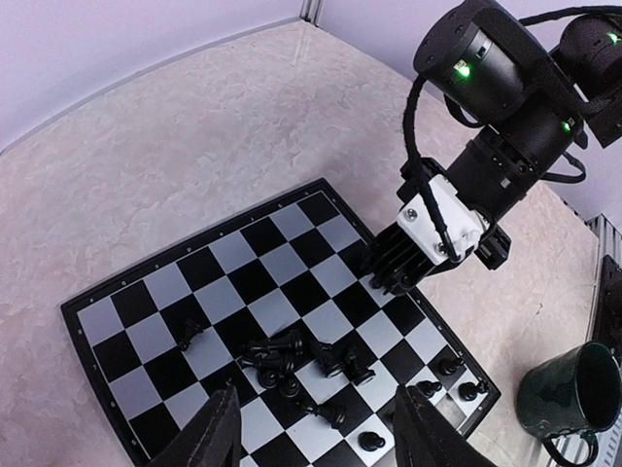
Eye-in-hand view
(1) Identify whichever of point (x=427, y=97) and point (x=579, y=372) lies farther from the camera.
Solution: point (x=427, y=97)
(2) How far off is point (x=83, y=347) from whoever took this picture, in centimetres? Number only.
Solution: 21.5
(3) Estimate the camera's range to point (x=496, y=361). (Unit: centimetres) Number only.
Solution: 30.0
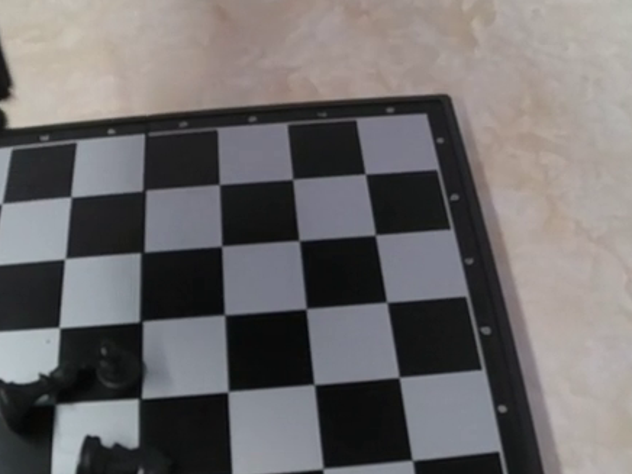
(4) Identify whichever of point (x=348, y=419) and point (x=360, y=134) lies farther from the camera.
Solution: point (x=360, y=134)
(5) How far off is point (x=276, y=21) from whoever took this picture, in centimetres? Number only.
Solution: 39.8
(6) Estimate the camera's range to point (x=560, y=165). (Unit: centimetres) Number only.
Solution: 34.5
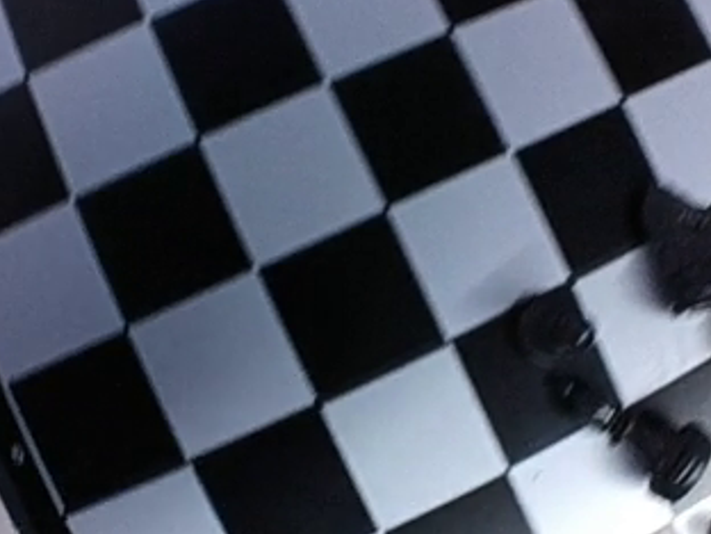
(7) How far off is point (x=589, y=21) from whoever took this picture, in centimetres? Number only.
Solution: 18.4
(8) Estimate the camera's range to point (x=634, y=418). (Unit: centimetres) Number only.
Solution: 17.1
